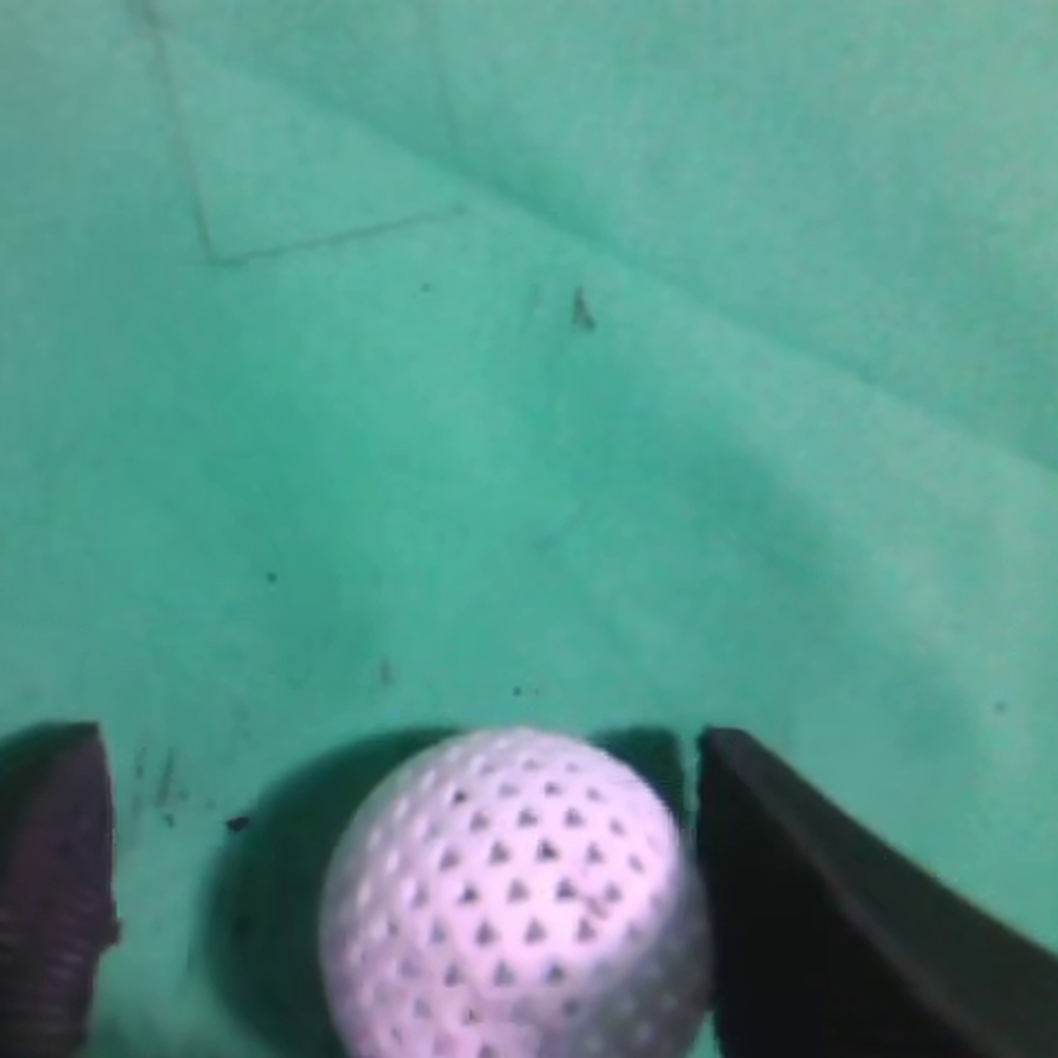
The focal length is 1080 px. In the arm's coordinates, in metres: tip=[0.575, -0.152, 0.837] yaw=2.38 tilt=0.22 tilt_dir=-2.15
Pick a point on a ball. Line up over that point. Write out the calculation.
Ball: at (514, 900)
Going straight down, the gripper lands at: (394, 688)
Error right in the picture ≈ 0.011 m
Error up in the picture ≈ -0.007 m
Picture right, in the arm's axes = (cos(yaw), sin(yaw)) = (cos(2.38), sin(2.38)) = (-0.724, 0.690)
Picture up, in the arm's axes = (-sin(yaw), cos(yaw)) = (-0.690, -0.724)
Move = error right × picture right + error up × picture up = 0.011 × (-0.724, 0.690) + (-0.007) × (-0.690, -0.724) = (-0.003, 0.013) m
New position = tip + move = (0.575, -0.152) + (-0.003, 0.013) = (0.572, -0.139) m
Length of the move = √((-0.003)² + 0.013²) = 0.013 m
Lined up before moving (within 0.02 m)? 0.013 < 0.02, so yes
